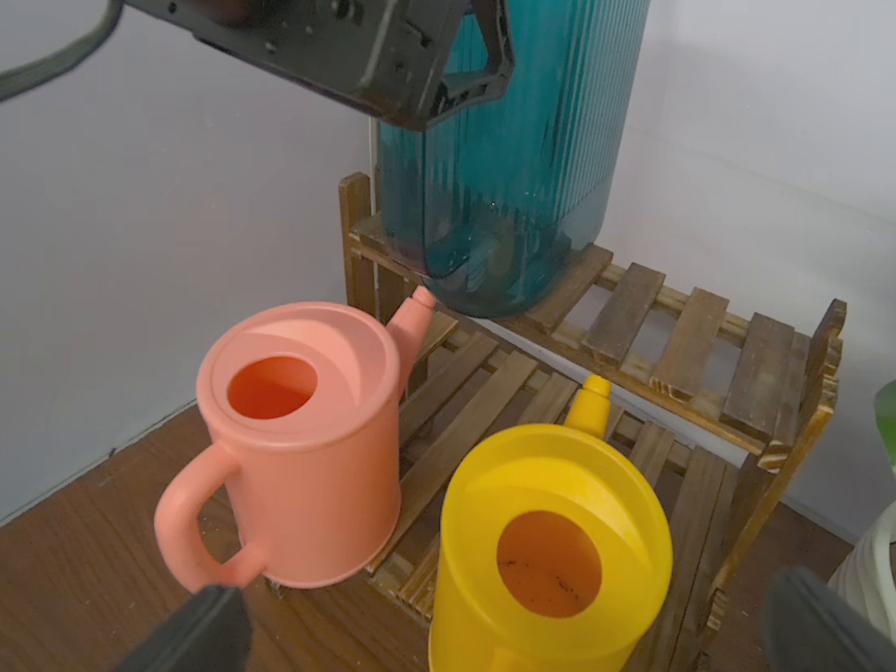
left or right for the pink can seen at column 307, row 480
left
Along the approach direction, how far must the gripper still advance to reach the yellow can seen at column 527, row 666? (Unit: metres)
0.053
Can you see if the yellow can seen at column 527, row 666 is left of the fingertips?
no
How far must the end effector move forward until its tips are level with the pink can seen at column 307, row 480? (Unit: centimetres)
13.6
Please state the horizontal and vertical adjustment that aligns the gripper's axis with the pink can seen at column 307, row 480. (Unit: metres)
left 0.086 and down 0.105
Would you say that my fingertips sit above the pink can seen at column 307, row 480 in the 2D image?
no
